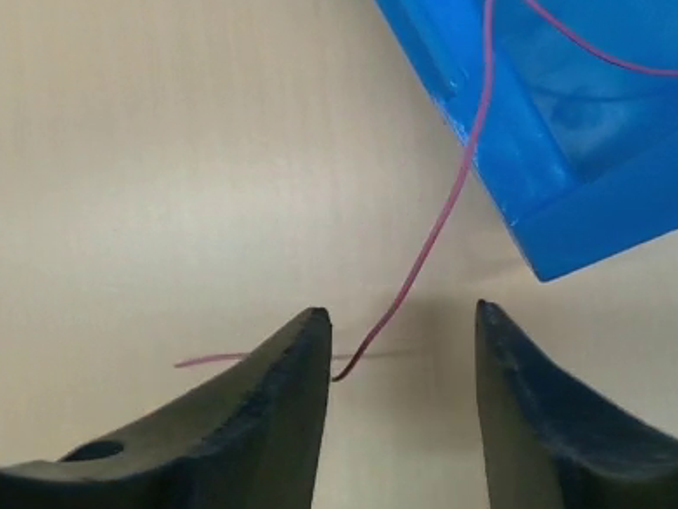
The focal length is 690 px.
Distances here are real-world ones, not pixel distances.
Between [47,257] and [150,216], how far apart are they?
0.033 metres

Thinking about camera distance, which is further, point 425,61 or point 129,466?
point 425,61

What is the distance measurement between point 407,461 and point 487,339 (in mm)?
83

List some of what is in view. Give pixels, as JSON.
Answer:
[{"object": "single dark-red strand", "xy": [444, 216]}]

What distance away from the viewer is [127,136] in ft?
0.670

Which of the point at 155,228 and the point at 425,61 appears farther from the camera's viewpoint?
the point at 155,228

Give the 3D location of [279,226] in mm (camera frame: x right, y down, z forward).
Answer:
(-16, -8, 196)

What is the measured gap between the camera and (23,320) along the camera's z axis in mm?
212

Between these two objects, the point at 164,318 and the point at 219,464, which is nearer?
the point at 219,464

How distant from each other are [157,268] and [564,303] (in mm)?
115

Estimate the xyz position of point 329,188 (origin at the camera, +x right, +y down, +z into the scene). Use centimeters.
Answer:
(-0.2, -1.8, 19.3)

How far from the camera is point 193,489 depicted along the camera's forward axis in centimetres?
6.5

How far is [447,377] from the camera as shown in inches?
7.39

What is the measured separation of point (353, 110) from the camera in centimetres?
19.1

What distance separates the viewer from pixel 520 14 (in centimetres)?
17.9

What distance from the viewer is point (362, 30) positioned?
7.48 inches

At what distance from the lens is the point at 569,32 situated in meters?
0.176

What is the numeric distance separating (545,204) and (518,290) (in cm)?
6.2
